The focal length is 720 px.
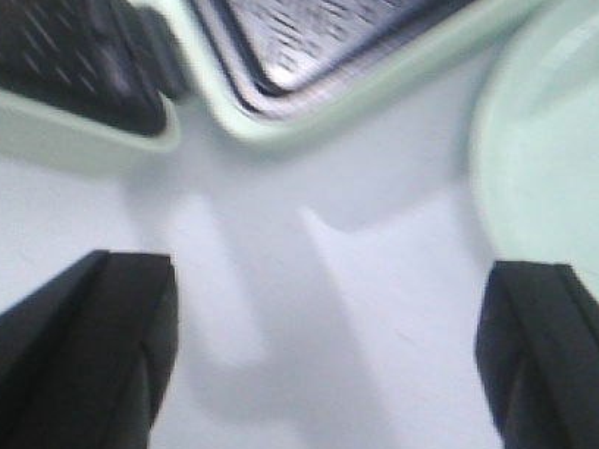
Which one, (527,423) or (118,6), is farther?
(118,6)

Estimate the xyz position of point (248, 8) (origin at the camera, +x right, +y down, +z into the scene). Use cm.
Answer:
(-2.3, -9.7, 31.7)

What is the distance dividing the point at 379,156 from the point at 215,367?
12.7 centimetres

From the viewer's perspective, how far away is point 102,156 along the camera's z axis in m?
0.25

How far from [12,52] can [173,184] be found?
0.16 meters

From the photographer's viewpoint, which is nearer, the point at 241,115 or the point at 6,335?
the point at 6,335

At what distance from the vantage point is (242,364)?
34.9 cm

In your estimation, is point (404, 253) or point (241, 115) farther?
point (404, 253)

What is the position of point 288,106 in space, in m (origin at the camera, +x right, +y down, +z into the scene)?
(-0.005, -0.049, 0.299)

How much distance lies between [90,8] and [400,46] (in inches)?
4.90

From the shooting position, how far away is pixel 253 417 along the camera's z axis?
0.34 m

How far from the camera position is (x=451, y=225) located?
325 millimetres

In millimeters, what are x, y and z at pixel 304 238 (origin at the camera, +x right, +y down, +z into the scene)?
(3, 7, 350)

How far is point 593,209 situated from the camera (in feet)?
0.98

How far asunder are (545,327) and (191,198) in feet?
0.97

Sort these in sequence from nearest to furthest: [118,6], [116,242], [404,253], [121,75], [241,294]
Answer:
[121,75], [118,6], [404,253], [241,294], [116,242]

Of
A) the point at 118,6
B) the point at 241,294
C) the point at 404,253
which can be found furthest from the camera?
the point at 241,294

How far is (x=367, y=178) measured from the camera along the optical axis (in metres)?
0.34

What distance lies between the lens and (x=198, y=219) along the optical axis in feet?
1.23

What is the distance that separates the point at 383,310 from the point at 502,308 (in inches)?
8.95

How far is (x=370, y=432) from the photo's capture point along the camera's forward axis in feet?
1.05

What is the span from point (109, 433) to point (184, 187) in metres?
0.30

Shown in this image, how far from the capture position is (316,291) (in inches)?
13.50
